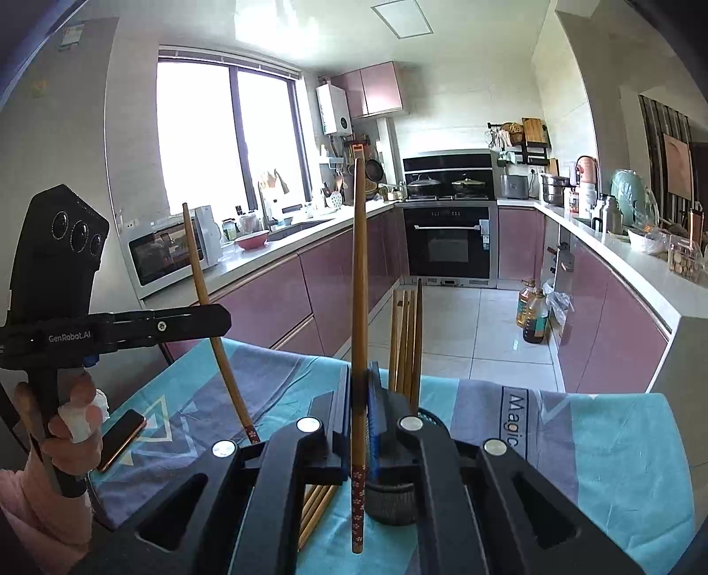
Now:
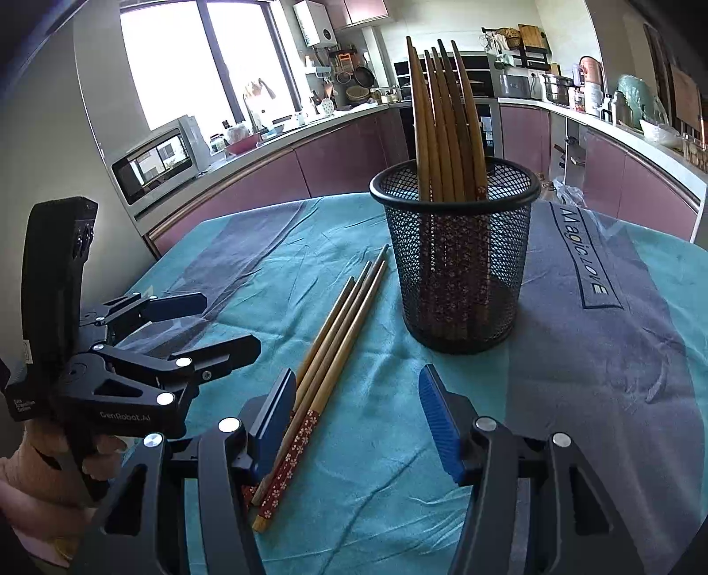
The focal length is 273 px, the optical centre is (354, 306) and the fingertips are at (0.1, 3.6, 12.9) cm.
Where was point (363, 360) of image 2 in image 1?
[330, 520]
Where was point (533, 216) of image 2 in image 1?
[479, 411]
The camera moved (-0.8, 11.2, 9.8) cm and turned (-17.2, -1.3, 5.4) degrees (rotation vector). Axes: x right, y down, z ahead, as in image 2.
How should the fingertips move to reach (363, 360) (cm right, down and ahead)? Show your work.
In image 1: (330, 520)
Lens distortion: too large to triangulate
Depth ≈ 17.4 cm
Right of the camera = (x - centre x) * depth / focal length = (363 - 354) * 17.4 / 273 = 0.6 cm
Down from the camera = (y - centre y) * depth / focal length = (360 - 306) * 17.4 / 273 = 3.4 cm
From the fingertips = (right, down, depth) - fingertips = (0.6, 3.4, 17.4) - (0.1, 3.6, 12.9) = (0.5, -0.2, 4.5) cm
Between the fingers? no
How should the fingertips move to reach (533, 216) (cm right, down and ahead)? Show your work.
In image 1: (479, 411)
Lens distortion: too large to triangulate
Depth ≈ 23.0 cm
Right of the camera ≈ 18.8 cm
Down from the camera ≈ -9.5 cm
From the fingertips = (right, down, depth) - fingertips = (18.8, -9.5, 23.0) - (0.1, 3.6, 12.9) = (18.7, -13.1, 10.1) cm
Between the fingers? no
